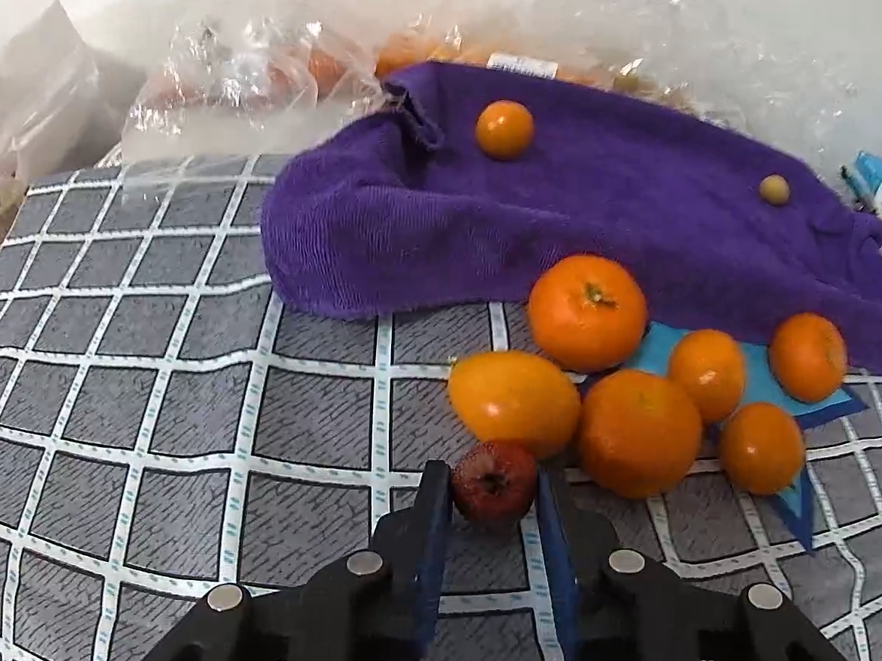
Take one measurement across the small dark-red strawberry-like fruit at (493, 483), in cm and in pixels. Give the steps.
Actual size ≈ 2.1 cm
Edges: (493, 441), (493, 521)
Size in the image = 521 - 441 = 80 px
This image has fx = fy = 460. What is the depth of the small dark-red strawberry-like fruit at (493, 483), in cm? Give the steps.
Distance from the camera = focal length * actual size / size in the image = 460 * 2.1 / 80 = 12.1 cm
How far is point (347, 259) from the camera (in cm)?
14.7
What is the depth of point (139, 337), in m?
0.142
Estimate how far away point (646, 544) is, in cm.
12.5
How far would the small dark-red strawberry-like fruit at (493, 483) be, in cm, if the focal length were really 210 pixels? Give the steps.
Distance from the camera = focal length * actual size / size in the image = 210 * 2.1 / 80 = 5.5 cm
